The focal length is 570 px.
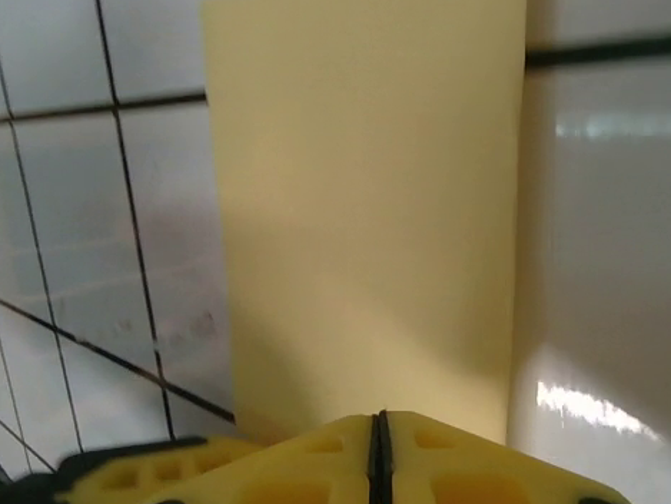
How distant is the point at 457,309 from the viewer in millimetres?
113

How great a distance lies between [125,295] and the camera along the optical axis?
21.9 cm

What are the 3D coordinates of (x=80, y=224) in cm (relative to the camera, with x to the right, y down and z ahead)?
(-10.2, -1.1, 23.3)

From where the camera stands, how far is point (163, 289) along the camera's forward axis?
19.7 centimetres

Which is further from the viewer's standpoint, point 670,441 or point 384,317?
point 384,317

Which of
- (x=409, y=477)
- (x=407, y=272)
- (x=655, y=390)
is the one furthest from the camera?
(x=407, y=272)

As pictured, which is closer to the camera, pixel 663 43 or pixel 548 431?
pixel 663 43

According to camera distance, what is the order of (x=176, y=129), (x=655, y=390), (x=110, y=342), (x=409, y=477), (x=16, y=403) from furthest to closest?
(x=16, y=403) > (x=110, y=342) > (x=176, y=129) > (x=655, y=390) > (x=409, y=477)

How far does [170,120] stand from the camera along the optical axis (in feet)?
0.555

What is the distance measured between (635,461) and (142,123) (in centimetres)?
16.1

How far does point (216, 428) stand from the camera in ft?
0.639

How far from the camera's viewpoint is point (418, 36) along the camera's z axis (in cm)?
10.4

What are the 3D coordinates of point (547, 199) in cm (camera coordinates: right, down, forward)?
(3.6, -0.9, 9.4)

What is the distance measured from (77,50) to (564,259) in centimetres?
18.0

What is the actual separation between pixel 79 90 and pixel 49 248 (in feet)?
0.291

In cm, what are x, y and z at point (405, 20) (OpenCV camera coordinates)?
(1.3, -4.4, 10.5)

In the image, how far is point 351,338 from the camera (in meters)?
0.137

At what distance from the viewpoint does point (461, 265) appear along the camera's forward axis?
0.360 feet

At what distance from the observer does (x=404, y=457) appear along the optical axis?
0.241ft

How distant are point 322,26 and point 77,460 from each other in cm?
13.0

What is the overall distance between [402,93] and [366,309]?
0.162ft

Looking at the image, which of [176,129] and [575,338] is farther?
[176,129]

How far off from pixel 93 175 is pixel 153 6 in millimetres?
77
